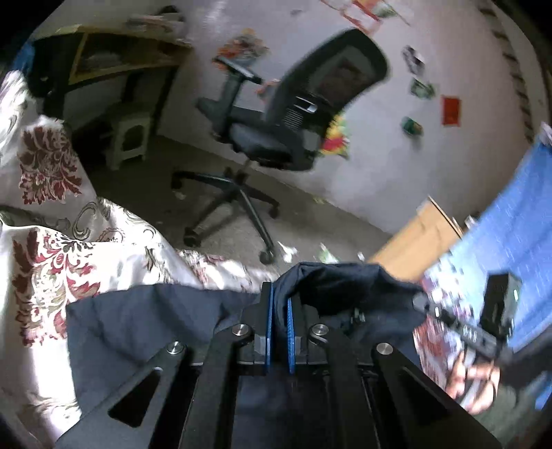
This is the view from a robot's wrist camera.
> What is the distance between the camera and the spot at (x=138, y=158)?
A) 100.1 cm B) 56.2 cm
A
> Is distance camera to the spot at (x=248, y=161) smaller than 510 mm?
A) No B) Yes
A
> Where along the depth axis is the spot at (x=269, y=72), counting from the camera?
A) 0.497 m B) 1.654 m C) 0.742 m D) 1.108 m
D
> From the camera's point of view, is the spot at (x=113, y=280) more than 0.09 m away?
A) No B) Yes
B
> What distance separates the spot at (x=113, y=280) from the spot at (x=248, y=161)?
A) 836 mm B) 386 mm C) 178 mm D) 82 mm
A
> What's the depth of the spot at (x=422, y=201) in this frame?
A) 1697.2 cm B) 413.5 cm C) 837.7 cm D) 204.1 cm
D
